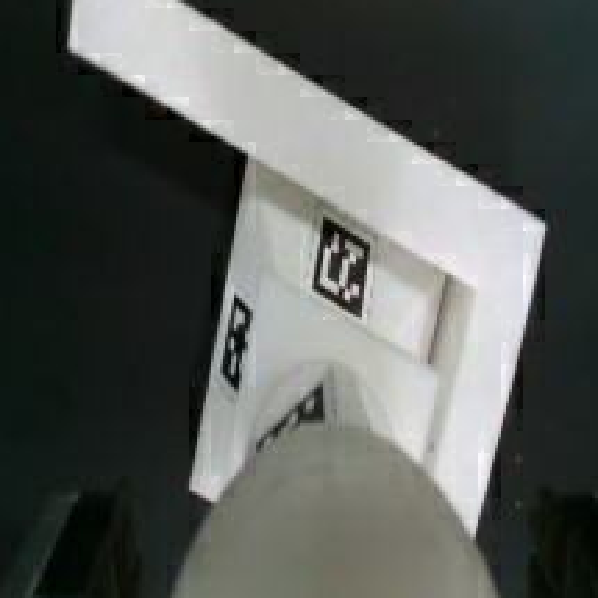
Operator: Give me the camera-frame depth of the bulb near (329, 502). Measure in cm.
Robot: 6.1
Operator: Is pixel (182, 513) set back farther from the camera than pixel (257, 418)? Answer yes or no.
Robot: yes
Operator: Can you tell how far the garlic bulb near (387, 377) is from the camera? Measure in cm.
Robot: not found
